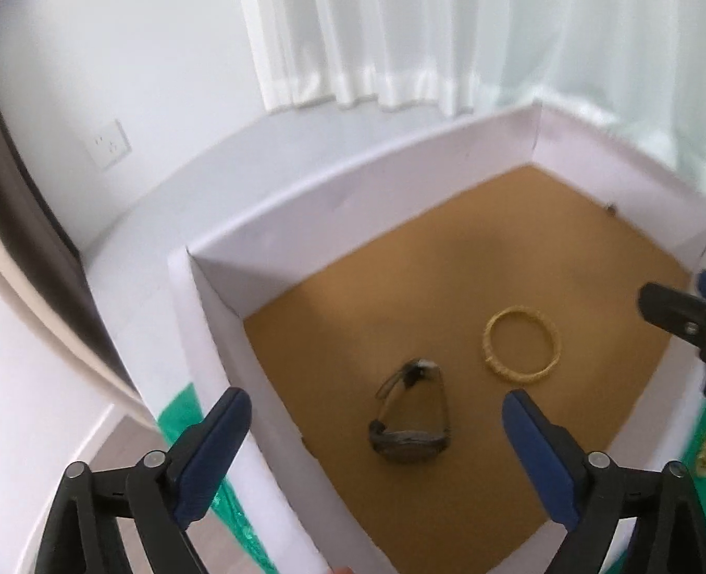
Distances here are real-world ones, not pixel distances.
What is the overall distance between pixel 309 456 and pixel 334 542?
86mm

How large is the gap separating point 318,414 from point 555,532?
0.635 ft

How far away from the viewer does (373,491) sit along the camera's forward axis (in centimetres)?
18.2

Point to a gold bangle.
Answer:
(520, 345)

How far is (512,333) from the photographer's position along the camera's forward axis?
23.7cm

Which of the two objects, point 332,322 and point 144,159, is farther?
point 144,159

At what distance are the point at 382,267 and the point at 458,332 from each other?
0.100 meters

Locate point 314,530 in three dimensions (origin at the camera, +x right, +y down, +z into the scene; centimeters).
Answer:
(-1.7, 9.9, 10.3)

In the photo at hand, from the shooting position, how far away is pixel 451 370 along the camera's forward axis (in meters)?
0.228

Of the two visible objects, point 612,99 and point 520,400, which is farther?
point 612,99

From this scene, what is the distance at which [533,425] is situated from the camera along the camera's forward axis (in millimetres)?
76

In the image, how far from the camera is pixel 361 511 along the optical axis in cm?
17.3

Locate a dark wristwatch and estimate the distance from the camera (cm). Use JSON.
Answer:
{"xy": [411, 420], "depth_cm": 20.7}

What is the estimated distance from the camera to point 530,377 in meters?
0.206

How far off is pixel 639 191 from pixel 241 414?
17.84 inches

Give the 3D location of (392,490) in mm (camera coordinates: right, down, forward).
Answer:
(24, 133, 180)

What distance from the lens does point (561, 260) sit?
27.7 centimetres

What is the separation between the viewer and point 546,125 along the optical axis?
347 millimetres

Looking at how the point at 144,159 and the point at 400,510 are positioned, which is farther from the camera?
the point at 144,159

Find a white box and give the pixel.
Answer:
(220, 317)
